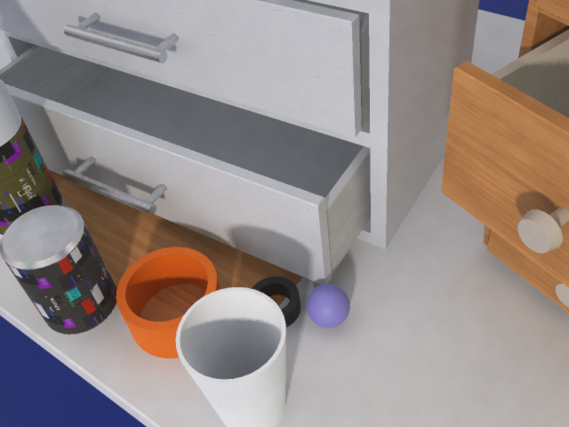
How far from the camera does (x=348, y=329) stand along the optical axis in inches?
23.32

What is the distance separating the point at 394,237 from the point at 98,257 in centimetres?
29.3

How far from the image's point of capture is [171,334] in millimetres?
562

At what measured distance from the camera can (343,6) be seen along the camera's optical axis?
47.5 centimetres

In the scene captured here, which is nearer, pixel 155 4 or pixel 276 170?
pixel 155 4

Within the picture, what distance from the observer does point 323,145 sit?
73.8 centimetres

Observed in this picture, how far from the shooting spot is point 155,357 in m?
0.594

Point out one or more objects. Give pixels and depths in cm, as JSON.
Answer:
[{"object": "cup", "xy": [236, 350], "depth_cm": 54.0}, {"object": "ball", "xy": [328, 305], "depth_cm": 56.9}, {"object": "can", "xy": [60, 269], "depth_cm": 55.0}]

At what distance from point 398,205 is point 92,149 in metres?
0.319

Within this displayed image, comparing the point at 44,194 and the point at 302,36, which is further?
the point at 44,194

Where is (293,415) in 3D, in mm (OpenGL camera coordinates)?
(8, -170, -541)

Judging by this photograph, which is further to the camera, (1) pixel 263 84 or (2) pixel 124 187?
(2) pixel 124 187

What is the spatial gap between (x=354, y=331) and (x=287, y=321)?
6.2 centimetres

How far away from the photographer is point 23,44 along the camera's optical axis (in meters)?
0.782

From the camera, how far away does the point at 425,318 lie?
23.29 inches

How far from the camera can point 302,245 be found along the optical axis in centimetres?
57.8

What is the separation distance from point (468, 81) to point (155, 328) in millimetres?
327

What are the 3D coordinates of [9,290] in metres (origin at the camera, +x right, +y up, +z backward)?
(-0.285, -0.080, -0.666)
